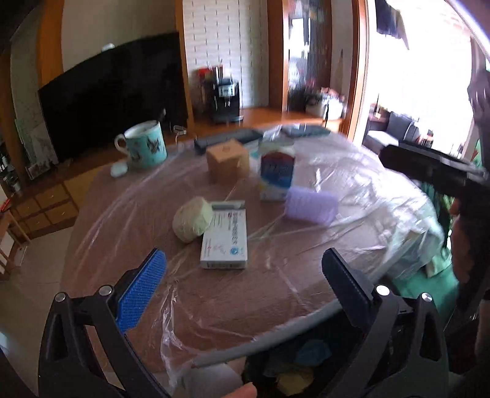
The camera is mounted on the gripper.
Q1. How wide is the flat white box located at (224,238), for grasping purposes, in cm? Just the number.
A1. 4.9

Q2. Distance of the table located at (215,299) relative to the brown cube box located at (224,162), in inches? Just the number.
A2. 7.7

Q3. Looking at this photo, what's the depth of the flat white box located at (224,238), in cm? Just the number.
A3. 20.2

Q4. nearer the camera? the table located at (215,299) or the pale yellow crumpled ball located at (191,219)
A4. table

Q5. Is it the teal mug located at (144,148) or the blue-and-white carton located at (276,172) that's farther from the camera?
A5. teal mug

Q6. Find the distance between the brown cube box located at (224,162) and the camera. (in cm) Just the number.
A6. 28.3

